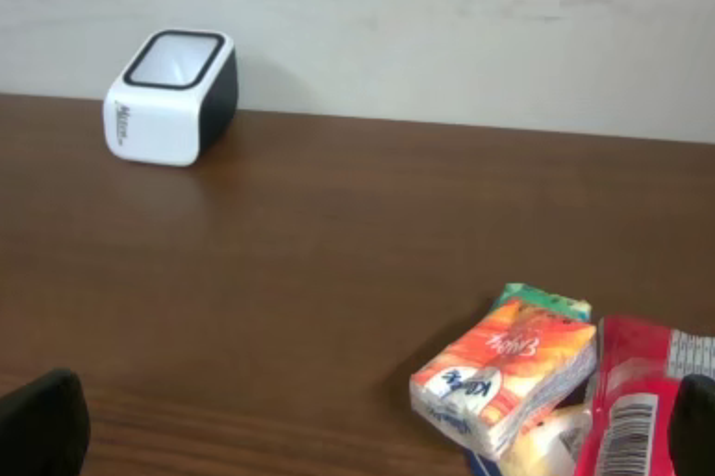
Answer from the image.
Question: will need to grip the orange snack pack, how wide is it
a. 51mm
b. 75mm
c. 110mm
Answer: a. 51mm

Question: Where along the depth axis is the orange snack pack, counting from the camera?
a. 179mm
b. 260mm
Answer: b. 260mm

